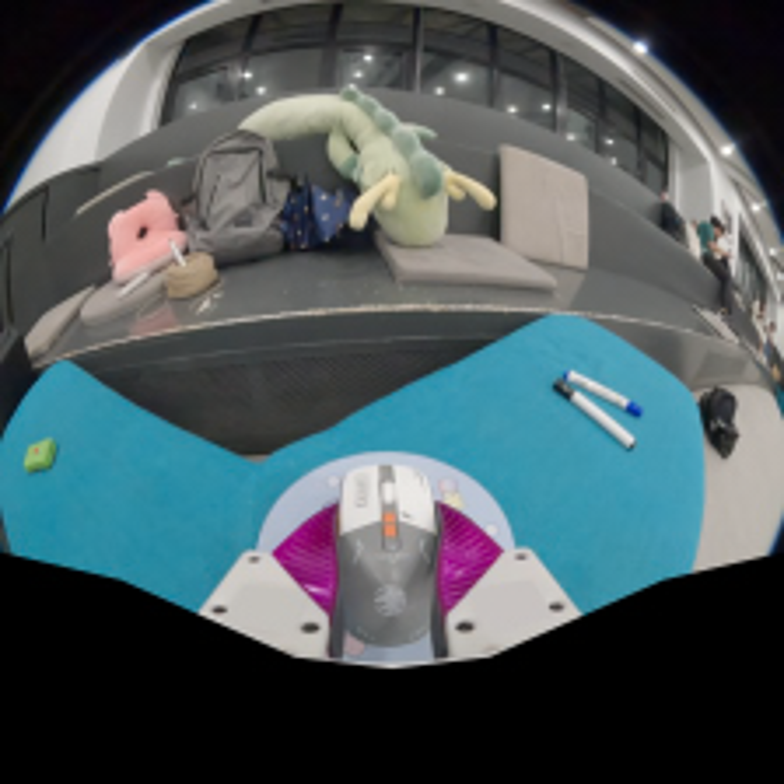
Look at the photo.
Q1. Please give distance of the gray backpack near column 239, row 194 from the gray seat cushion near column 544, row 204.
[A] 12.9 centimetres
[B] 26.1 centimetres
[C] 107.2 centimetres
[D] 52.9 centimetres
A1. [C] 107.2 centimetres

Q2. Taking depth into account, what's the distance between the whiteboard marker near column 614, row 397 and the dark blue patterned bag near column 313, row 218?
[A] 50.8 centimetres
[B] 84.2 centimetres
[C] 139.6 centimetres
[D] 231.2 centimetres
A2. [B] 84.2 centimetres

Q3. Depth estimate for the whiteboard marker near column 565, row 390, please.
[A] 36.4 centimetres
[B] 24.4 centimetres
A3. [A] 36.4 centimetres

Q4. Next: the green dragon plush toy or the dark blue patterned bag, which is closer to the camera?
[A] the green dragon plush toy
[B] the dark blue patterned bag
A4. [A] the green dragon plush toy

